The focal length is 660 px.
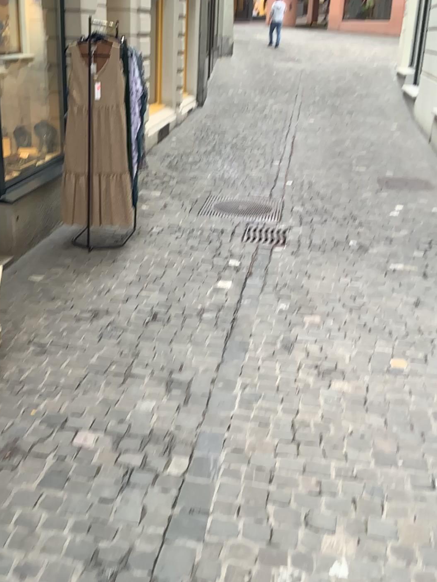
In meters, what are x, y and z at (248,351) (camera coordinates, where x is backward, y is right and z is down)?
(-3.64, 0.16, 0.33)

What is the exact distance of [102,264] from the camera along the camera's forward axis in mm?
4728

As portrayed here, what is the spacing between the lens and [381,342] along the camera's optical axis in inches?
150

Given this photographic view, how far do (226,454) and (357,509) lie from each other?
1.83ft

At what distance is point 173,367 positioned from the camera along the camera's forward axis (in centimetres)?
342

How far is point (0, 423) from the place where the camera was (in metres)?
2.84

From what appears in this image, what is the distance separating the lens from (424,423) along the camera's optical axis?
3.01 meters

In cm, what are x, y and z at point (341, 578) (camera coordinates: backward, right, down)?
(-212, 38, 89)

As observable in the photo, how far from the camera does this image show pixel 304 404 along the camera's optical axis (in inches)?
123

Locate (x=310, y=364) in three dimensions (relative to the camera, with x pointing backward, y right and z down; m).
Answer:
(-3.55, 0.49, 0.39)

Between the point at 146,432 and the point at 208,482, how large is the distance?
42 cm

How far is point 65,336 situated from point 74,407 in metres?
0.78

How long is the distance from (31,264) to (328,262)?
2180mm

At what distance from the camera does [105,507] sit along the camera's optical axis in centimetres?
239

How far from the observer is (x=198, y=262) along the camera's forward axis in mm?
4771

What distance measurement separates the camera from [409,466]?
8.87ft
